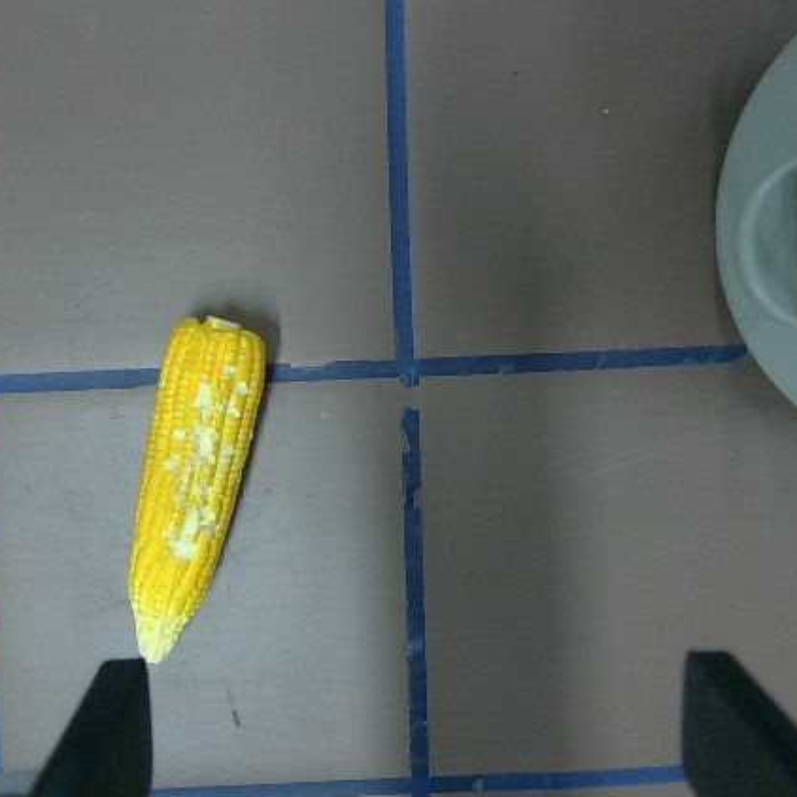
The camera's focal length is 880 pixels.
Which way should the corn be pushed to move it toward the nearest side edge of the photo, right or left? left
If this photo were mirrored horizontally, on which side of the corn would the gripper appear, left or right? left
